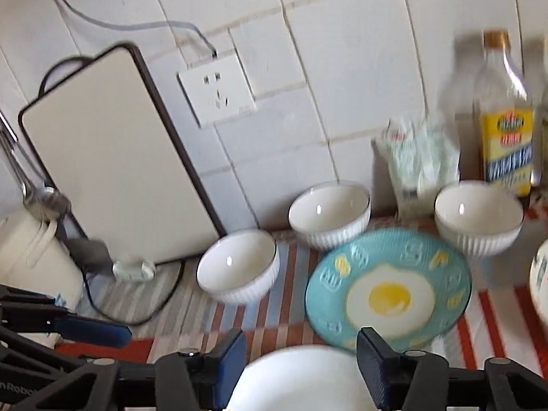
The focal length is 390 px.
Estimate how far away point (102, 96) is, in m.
0.476
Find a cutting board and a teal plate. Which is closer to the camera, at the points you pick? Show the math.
Cutting board: at (104, 139), depth: about 51.9 cm
Teal plate: at (401, 282), depth: about 46.8 cm
Comparison: 46.8 < 51.9
Closer: teal plate
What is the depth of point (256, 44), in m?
0.448
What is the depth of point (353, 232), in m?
0.509
